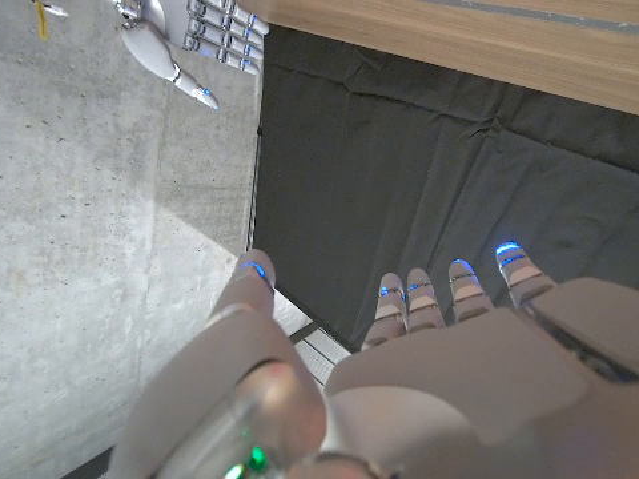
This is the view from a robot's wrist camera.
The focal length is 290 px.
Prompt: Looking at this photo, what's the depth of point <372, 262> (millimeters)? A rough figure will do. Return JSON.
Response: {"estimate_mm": 933}

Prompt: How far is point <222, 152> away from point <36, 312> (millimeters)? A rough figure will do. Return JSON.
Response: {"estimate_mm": 678}

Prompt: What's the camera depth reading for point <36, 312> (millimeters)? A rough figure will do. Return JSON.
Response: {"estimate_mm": 866}

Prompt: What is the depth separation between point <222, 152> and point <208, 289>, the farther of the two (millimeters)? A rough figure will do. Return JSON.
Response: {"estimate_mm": 223}

